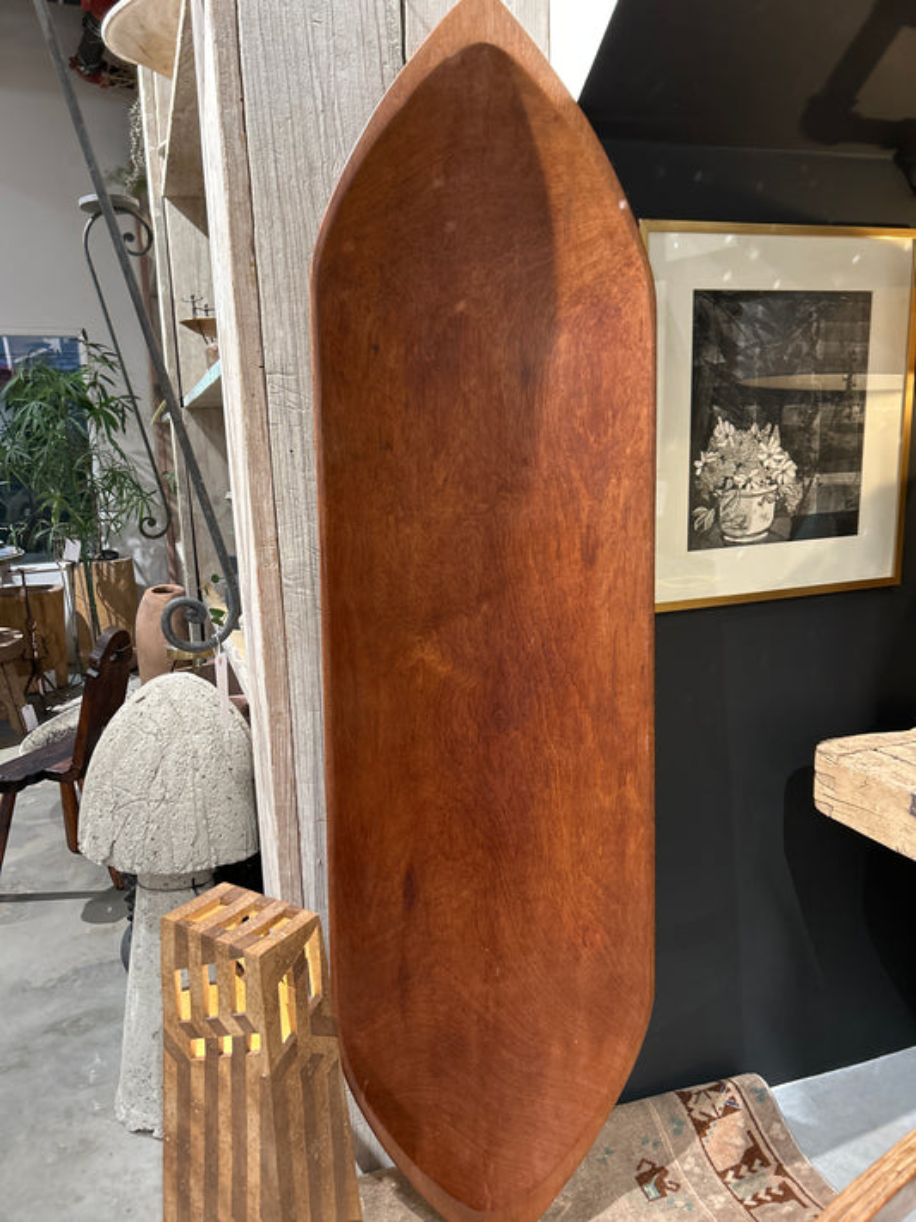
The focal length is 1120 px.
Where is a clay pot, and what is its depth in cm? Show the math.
Pixel: (153, 631)
Edges: (146, 681), (162, 586)
Span in pixels = sqrt((162 - 146)^2 + (681 - 586)^2) = 96 px
Physical span ≈ 24.2 cm
Distance from the camera = focal length * physical span / span in pixels = 1120 * 24.2 / 96 = 282.3 cm
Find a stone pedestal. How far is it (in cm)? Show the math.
Pixel: (150, 1001)
Edges: (133, 1128), (164, 877)
Span in pixels = sqrt((164 - 133)^2 + (1128 - 877)^2) = 253 px
Physical span ≈ 51.5 cm
Distance from the camera = focal length * physical span / span in pixels = 1120 * 51.5 / 253 = 228.0 cm
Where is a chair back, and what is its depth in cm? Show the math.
Pixel: (102, 691)
Edges: (76, 775), (121, 628)
Span in pixels = sqrt((121 - 76)^2 + (775 - 628)^2) = 154 px
Physical span ≈ 41.2 cm
Distance from the camera = focal length * physical span / span in pixels = 1120 * 41.2 / 154 = 299.6 cm
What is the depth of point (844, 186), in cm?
184.7
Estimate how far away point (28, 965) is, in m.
2.907
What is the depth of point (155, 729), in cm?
209.5
